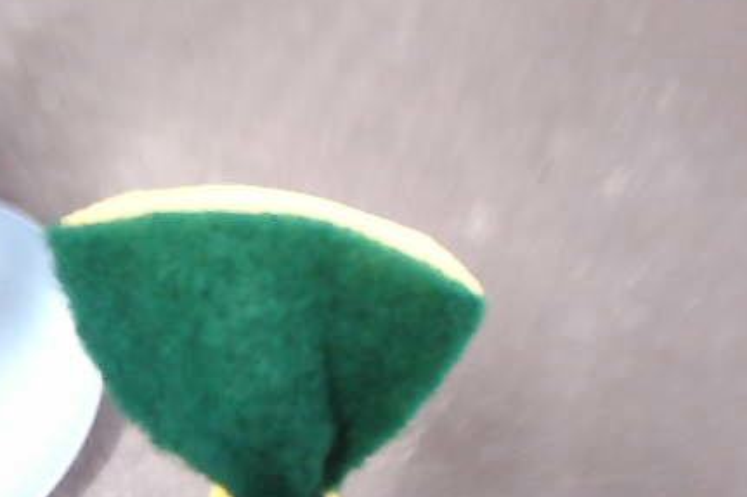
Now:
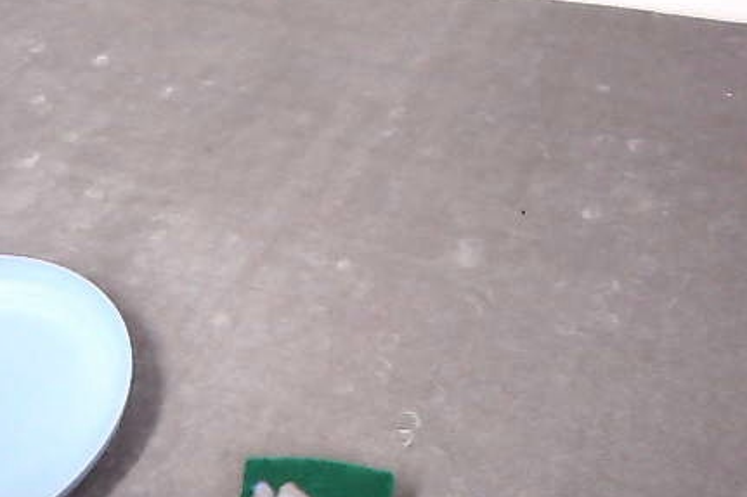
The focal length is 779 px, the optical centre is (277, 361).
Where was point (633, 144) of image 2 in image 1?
[666, 98]
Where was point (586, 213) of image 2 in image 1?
[612, 183]
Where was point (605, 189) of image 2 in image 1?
[634, 153]
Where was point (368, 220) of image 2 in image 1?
[372, 170]
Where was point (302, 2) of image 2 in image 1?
out of view
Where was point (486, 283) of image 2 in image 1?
[500, 261]
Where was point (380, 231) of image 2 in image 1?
[385, 184]
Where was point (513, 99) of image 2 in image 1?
[539, 24]
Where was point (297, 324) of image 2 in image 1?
hidden
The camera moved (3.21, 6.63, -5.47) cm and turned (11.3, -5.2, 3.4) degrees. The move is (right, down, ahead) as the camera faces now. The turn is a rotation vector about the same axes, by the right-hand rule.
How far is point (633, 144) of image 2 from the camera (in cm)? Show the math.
In image 1: (666, 98)
Lens distortion: small
Without the rotation = (666, 98) rotated by (-11.3, 5.2, -3.4) degrees = (725, 228)
Disparity in x = 725 - 633 = 92 px
Pixels from centre = 725 - 277 = 448 px
Depth = (focal length · move right - pixels from centre · move ahead) / disparity = (779 · 3.21 - 448 · (-5.47)) / 92 = (2500.59 - (-2450.56)) / 92 = 4951.15 / 92 = 53.8 cm
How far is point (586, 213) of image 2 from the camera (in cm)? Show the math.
In image 1: (612, 183)
Lens distortion: small
Without the rotation = (612, 183) rotated by (-11.3, 5.2, -3.4) degrees = (682, 314)
Disparity in y = 314 - 213 = 101 px
Pixels from centre = 314 - 361 = -47 px
Depth = (focal length · move down - pixels from centre · move ahead) / disparity = (779 · 6.63 - (-47) · (-5.47)) / 101 = (5164.77 - 257.09) / 101 = 4907.68 / 101 = 48.6 cm
